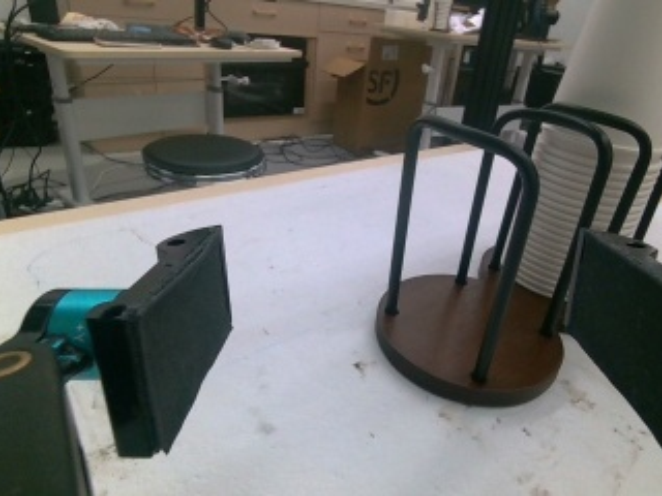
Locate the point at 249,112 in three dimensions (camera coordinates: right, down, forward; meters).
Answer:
(-0.492, -0.823, 2.760)

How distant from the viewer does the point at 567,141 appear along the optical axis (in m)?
0.257

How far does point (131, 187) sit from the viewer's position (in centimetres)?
203.8

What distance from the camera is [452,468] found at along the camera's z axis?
18.8 cm

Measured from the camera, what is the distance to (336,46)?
288.2 cm

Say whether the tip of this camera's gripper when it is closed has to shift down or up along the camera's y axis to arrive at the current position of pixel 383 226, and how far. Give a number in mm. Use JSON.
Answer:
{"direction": "up", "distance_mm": 27}

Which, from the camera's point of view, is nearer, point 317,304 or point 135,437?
point 135,437

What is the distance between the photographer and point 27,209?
5.586ft

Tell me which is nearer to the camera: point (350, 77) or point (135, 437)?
point (135, 437)

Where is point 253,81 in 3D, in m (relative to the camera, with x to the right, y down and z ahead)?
(-0.457, -0.990, 2.697)

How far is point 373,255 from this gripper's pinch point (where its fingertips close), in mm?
237

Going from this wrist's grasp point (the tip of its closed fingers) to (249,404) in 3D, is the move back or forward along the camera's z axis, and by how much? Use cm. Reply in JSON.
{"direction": "forward", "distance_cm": 10.0}

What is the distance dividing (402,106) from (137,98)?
58.32 inches

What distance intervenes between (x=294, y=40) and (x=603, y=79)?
9.056ft

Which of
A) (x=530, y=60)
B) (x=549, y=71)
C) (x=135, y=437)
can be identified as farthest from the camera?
(x=549, y=71)

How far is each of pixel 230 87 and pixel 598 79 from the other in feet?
8.647

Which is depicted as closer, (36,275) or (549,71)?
(36,275)

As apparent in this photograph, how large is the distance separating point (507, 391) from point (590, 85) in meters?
0.174

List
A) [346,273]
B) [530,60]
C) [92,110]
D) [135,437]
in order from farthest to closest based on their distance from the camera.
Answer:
[530,60], [92,110], [346,273], [135,437]

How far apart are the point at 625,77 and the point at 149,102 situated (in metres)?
2.007

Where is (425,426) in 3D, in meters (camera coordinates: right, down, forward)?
(0.044, 0.084, 0.207)

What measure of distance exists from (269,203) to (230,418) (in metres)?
0.247

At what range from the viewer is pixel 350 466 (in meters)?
0.187

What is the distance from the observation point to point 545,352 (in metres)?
0.241

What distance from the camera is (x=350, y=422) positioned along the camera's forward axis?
0.677ft

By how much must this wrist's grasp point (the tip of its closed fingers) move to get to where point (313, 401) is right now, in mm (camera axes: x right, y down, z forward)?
(-25, 67, 104)

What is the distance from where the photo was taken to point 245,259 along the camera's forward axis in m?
0.329
